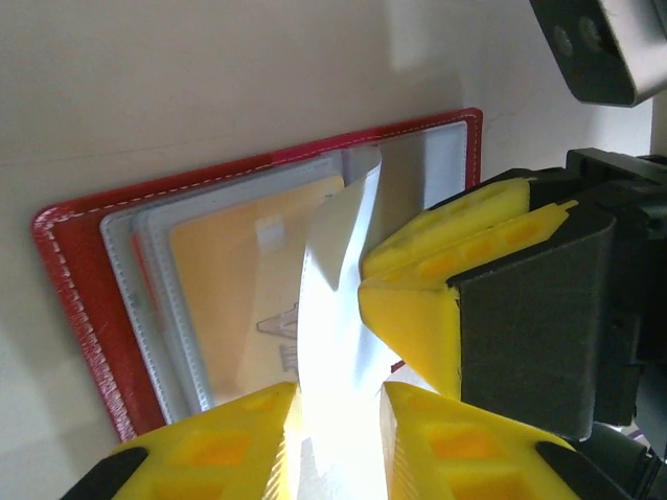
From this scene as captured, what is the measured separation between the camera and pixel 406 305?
11.2cm

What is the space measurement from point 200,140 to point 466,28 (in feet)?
0.378

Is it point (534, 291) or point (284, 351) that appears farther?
point (284, 351)

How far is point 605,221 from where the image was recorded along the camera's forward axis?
92 millimetres

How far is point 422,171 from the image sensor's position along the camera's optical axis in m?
0.161

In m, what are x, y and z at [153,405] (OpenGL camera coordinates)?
(-0.049, -0.042, -0.111)

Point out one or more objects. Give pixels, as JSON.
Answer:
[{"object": "clear sleeve", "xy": [334, 271]}]

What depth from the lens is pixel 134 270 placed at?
0.098m

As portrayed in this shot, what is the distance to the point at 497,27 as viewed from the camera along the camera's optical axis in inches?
6.62

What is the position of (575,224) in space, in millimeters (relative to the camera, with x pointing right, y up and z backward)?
(57, 6, -96)

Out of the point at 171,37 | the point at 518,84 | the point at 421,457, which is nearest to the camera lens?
the point at 421,457

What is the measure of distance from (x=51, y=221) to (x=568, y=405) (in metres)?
0.130

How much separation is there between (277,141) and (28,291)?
0.070 m

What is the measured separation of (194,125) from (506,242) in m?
0.085

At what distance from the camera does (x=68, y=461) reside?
10.3 centimetres

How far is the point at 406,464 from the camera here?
2.51 inches

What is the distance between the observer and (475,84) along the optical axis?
0.554 ft

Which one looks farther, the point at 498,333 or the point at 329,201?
the point at 329,201
